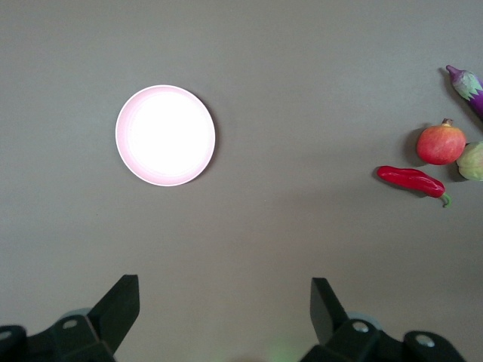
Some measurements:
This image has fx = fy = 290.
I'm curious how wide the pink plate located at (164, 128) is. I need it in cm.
Looks like 19.7 cm.

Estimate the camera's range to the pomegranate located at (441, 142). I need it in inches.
Depth: 21.1 in.

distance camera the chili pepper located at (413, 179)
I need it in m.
0.581 m, roughly.

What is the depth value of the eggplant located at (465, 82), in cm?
The eggplant located at (465, 82) sits about 54.5 cm away.

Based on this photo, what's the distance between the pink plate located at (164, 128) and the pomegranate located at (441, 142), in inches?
Approximately 20.9 in.

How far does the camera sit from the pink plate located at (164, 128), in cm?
That's 59.4 cm.

